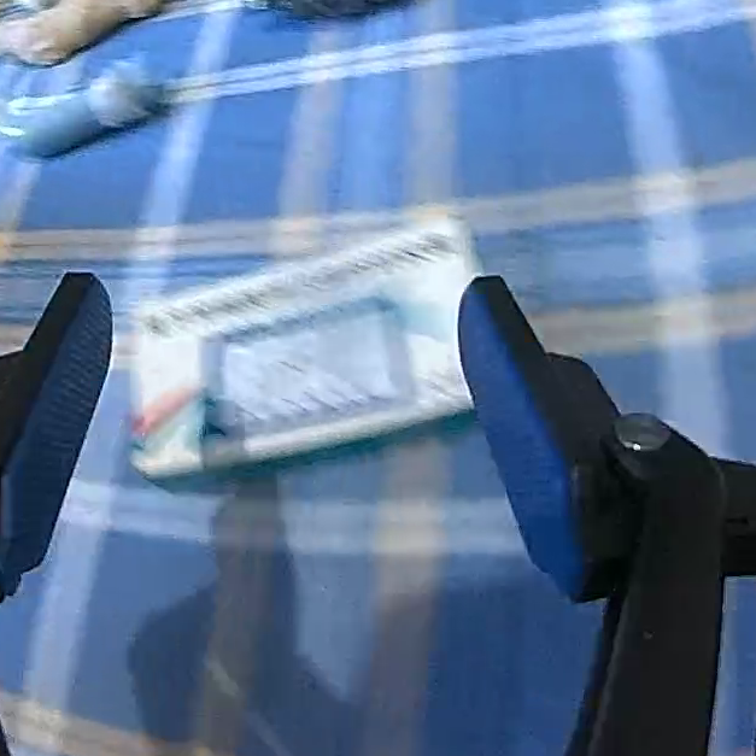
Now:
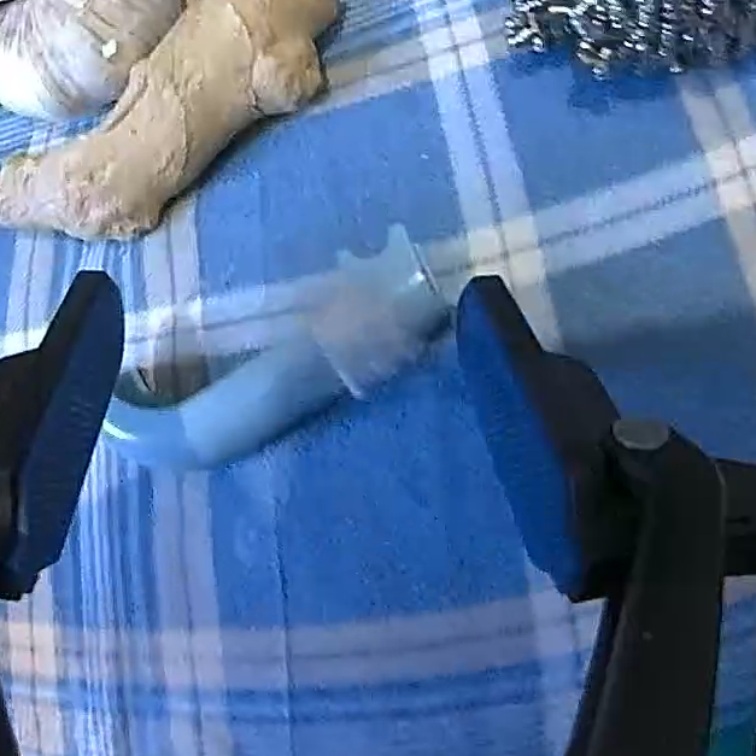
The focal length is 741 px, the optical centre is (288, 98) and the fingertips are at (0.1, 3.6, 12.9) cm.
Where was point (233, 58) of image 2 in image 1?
out of view
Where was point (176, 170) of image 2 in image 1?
[77, 33]
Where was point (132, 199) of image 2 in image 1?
[54, 43]
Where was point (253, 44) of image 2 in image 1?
out of view
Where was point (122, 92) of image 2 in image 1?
out of view
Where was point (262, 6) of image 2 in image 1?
out of view
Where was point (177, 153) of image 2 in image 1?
[78, 25]
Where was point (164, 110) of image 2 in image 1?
[76, 4]
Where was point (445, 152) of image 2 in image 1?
[197, 43]
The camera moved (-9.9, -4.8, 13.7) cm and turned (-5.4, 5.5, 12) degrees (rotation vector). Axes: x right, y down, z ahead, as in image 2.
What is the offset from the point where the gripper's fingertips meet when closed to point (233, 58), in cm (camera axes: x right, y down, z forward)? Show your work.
Same point in image 1: out of view, so can't triangulate
Depth ≈ 15.1 cm
Right of the camera = (x - centre x) · depth / focal length = (233 - 288) · 15.1 / 741 = -1.1 cm
Down from the camera = (y - centre y) · depth / focal length = (58 - 98) · 15.1 / 741 = -0.8 cm
From the fingertips = (right, down, depth) - fingertips = (-1.1, -0.8, 15.1) - (0.1, 3.6, 12.9) = (-1.2, -4.4, 2.2) cm
If I closed now, would that point be between the fingertips? no
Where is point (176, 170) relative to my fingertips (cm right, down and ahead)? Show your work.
Same point in image 1: (77, 33)
Lens distortion: small
Corrected for the turn = (77, 33) rotated by (5.4, -5.5, -12) degrees = (-21, 14)
Parallax in x = -21 - 176 = -197 px
Pixels from centre = -21 - 288 = -309 px
Depth = (focal length · move right - pixels from centre · move ahead) / parallax = (741 · (-9.9) - (-309) · 13.7) / (-197) = (-7335.9 - (-4233.3)) / (-197) = -3102.6 / (-197) = 15.7 cm
Right of the camera = (x - centre x) · depth / focal length = (176 - 288) · 15.7 / 741 = -2.4 cm
Down from the camera = (y - centre y) · depth / focal length = (170 - 98) · 15.7 / 741 = 1.5 cm
From the fingertips = (right, down, depth) - fingertips = (-2.4, 1.5, 15.7) - (0.1, 3.6, 12.9) = (-2.5, -2.1, 2.8) cm
If I closed now, would that point be between the fingertips? no
